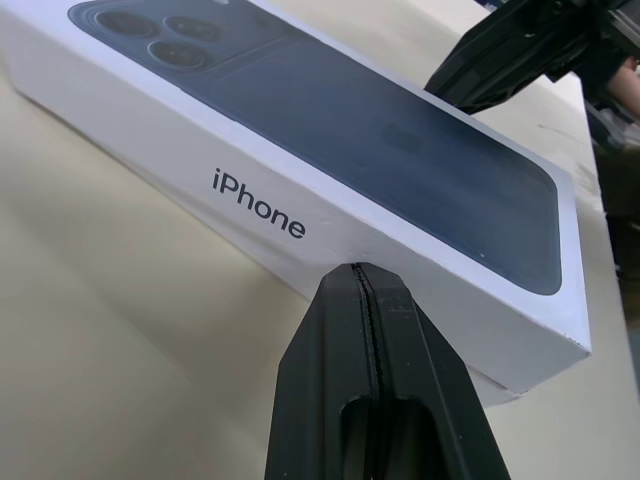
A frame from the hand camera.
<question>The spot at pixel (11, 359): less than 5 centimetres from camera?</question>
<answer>nope</answer>
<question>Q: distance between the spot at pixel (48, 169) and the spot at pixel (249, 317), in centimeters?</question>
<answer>7.0 centimetres</answer>
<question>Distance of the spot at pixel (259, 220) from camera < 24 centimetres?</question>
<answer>yep</answer>
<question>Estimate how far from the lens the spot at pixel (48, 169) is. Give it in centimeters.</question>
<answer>10.9 centimetres</answer>
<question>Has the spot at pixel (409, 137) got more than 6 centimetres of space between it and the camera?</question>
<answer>yep</answer>
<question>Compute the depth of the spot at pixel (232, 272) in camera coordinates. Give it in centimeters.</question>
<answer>11.5 centimetres</answer>
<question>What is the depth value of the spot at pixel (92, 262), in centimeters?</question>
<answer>10.0 centimetres</answer>
